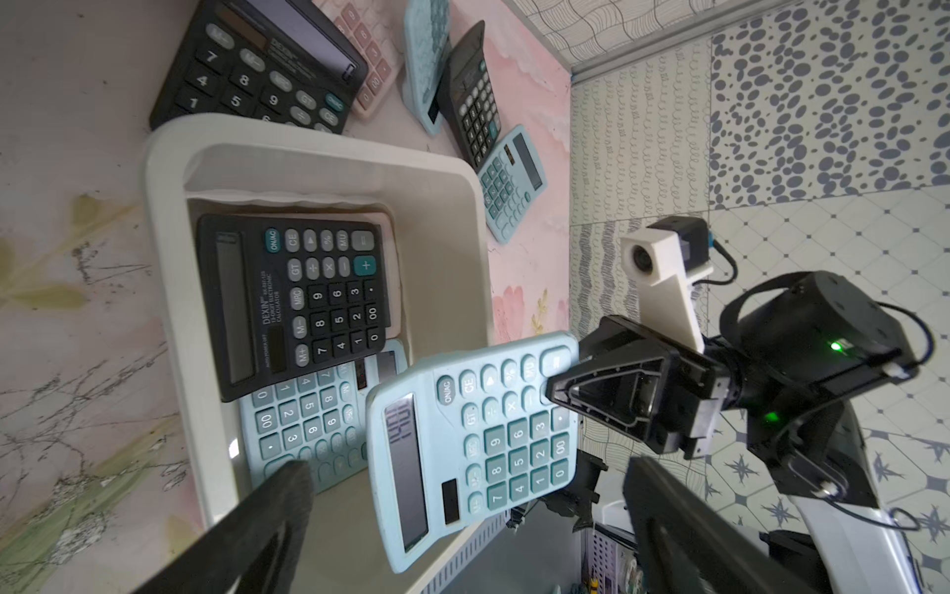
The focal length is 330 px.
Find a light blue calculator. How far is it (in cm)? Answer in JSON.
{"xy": [470, 442], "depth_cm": 20.8}
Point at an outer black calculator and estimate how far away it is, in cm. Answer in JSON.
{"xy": [466, 97], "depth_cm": 43.7}
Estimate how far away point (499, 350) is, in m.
0.209
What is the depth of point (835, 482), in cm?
24.4
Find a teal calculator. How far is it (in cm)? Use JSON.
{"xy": [433, 33], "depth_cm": 36.1}
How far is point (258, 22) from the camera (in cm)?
25.7
